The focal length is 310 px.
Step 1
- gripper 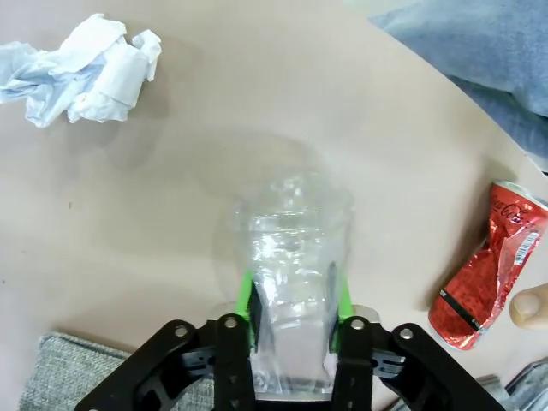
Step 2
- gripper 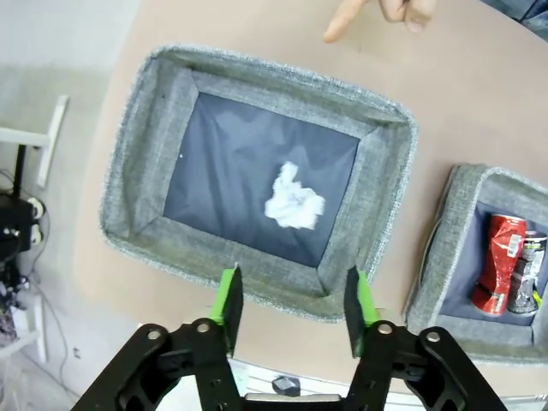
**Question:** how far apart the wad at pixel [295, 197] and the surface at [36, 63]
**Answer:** 191.9 cm

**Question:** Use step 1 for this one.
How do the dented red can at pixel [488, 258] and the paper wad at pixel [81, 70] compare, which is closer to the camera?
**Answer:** the paper wad

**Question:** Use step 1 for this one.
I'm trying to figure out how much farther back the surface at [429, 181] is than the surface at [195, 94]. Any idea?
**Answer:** 4.2 cm

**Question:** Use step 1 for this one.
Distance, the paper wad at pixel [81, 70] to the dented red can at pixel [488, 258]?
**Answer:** 25.2 cm

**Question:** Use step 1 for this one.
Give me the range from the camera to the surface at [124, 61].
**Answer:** 10.1 cm

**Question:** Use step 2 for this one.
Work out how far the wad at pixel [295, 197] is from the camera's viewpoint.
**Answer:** 35.8 cm

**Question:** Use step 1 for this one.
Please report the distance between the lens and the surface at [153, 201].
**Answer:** 15.2 cm

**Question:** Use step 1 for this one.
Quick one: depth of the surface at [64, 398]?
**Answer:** 13.5 cm

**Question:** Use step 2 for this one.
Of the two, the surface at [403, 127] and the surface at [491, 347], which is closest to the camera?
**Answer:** the surface at [403, 127]

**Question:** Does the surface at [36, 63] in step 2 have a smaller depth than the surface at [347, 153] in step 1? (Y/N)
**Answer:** N

